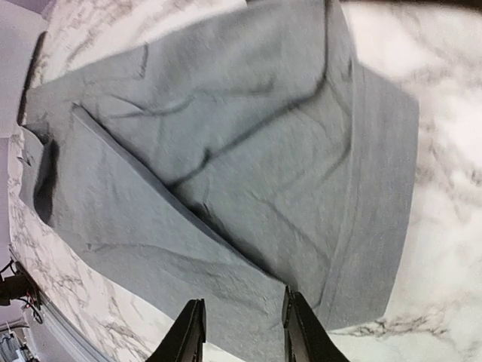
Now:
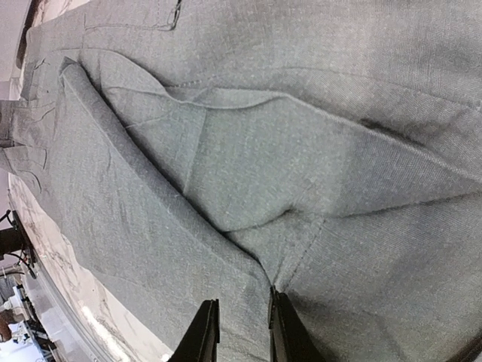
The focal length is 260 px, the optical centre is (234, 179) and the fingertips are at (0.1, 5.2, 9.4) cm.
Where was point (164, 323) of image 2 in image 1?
[167, 292]
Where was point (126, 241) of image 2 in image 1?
[117, 208]
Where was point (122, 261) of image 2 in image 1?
[115, 226]
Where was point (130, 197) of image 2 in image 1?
[118, 175]
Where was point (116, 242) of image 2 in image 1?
[110, 211]
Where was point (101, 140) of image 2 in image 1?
[99, 146]
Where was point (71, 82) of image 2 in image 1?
[79, 116]
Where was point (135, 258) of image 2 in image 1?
[124, 220]
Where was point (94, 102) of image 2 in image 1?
[95, 127]
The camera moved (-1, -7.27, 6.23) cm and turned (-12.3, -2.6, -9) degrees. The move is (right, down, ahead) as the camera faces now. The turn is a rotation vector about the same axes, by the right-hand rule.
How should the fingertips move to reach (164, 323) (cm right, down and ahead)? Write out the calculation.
In image 1: (167, 292)
Lens distortion: too large to triangulate
Depth ≈ 16.8 cm
Right of the camera ≈ -5.2 cm
Down from the camera ≈ 10.7 cm
Offset = (right, down, depth) − fingertips = (-5.2, 10.7, 16.8) − (0.1, 5.2, 9.4) = (-5.3, 5.5, 7.4) cm
Between the fingers? no
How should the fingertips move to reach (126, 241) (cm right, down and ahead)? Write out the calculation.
In image 1: (117, 208)
Lens distortion: large, but it has little effect on this depth
Corrected for the turn = (117, 208) rotated by (12.3, 2.6, 9) degrees = (132, 135)
Shift in y = 135 − 241 = -106 px
Pixels from centre = 135 − 179 = -44 px
Depth = (focal length × move down − pixels from centre × move ahead) / shift = (260 × (-7.27) − (-44) × 6.23) / (-106) = (-1890.2 − (-274.12)) / (-106) = -1616.08 / (-106) = 15.2 cm
Right of the camera ≈ -6.9 cm
Down from the camera ≈ 4.0 cm
Offset = (right, down, depth) − fingertips = (-6.9, 4.0, 15.2) − (0.1, 5.2, 9.4) = (-7.0, -1.2, 5.8) cm
Between the fingers? no
